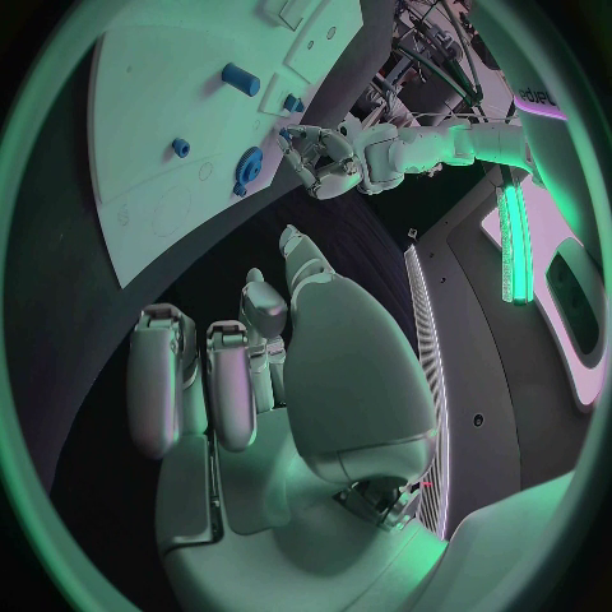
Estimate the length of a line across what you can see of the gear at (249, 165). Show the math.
Physical size ~ 7.7 cm
Opposite edges: (235, 194), (258, 148)
Size in pixels = sqrt((258 - 235)**2 + (194 - 148)**2) = 51 px
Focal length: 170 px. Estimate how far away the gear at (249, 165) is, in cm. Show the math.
Depth = focal length * physical size / size in pixels = 170 * 7.7 / 51 = 25.7 cm
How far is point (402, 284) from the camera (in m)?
2.285
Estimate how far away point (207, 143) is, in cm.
15.1
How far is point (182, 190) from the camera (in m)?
0.167
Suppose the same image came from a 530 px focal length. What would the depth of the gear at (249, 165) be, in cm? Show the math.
Depth = focal length * physical size / size in pixels = 530 * 7.7 / 51 = 80.0 cm
